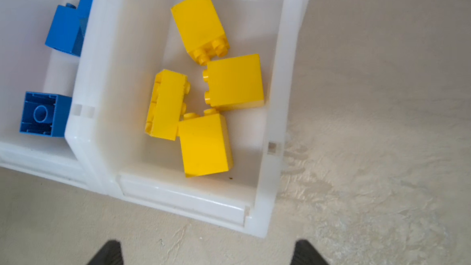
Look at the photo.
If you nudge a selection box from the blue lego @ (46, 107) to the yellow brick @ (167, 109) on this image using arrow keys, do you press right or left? right
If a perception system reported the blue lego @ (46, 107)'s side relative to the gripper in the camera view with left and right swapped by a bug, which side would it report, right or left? right
